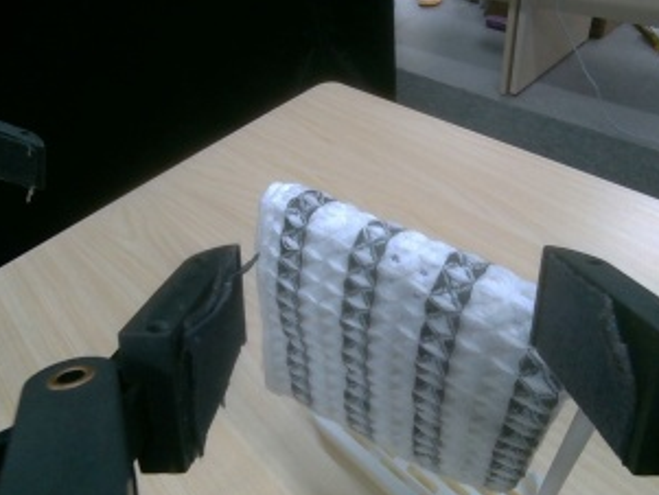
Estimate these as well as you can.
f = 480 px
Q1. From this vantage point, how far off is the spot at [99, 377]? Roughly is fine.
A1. 6 cm

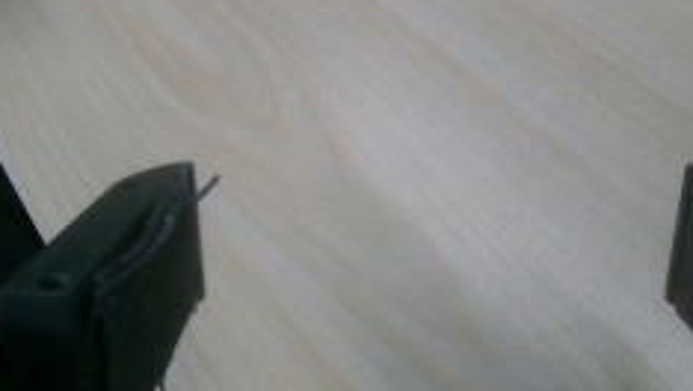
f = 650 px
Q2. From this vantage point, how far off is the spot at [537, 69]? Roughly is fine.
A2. 16 cm

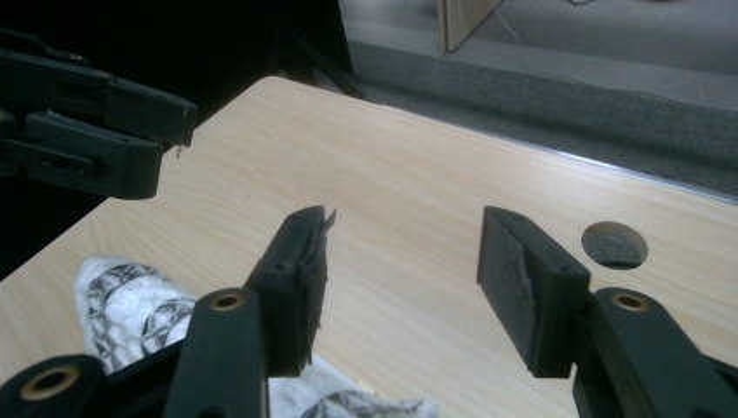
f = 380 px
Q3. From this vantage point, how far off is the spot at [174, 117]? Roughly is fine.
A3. 19 cm

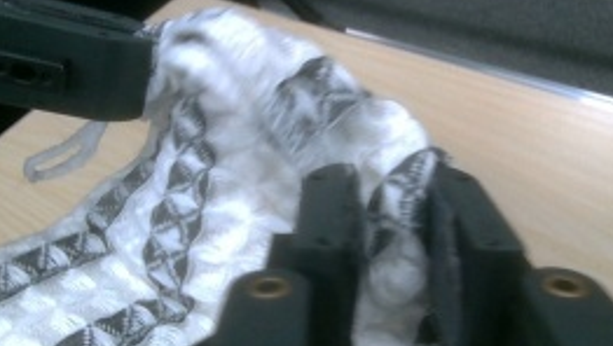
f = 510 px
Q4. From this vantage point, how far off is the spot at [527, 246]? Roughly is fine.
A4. 31 cm

